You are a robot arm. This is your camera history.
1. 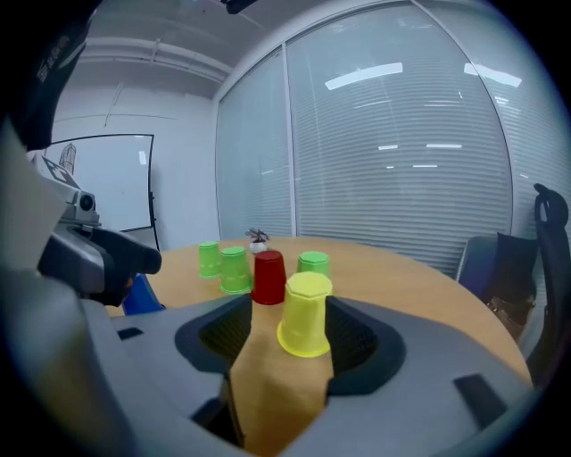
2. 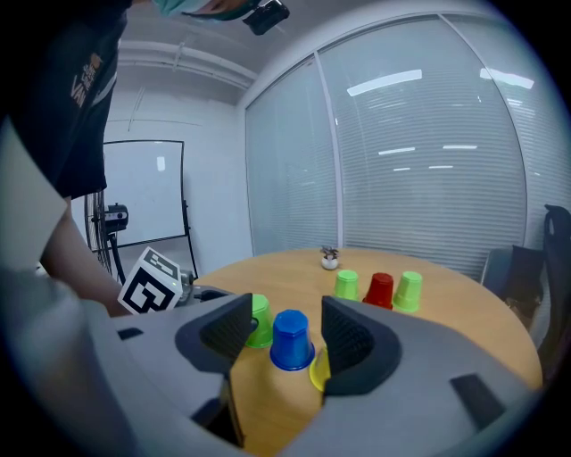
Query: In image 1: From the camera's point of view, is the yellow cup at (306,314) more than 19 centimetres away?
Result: no
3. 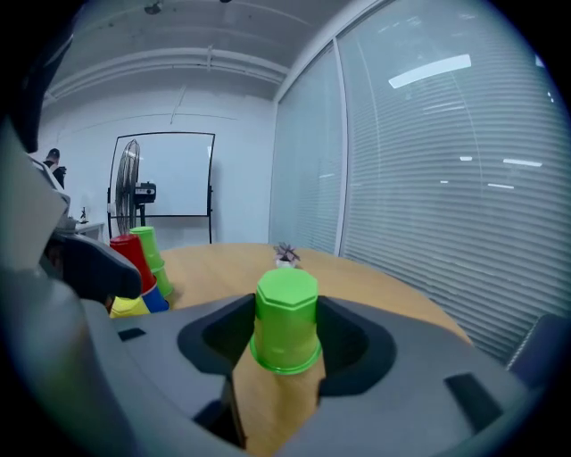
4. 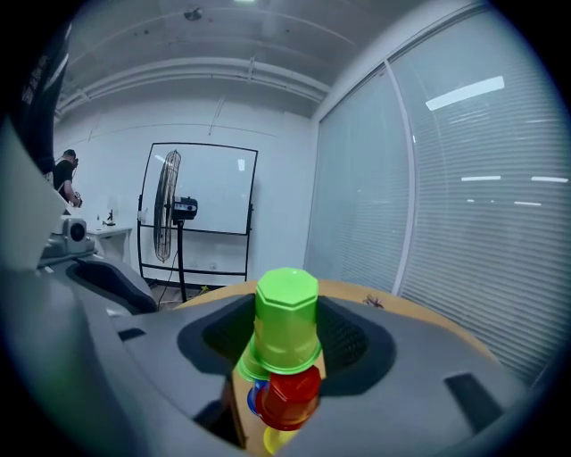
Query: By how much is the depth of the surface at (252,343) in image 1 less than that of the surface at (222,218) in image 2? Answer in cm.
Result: 133.4 centimetres
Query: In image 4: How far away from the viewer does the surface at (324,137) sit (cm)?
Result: 137.1 centimetres
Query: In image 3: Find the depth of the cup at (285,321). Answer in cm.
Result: 8.1 centimetres
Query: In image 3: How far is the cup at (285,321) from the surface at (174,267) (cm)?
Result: 45.9 centimetres
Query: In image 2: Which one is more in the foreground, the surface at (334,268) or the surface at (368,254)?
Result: the surface at (334,268)
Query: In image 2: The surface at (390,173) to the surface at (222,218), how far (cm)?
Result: 157.5 centimetres
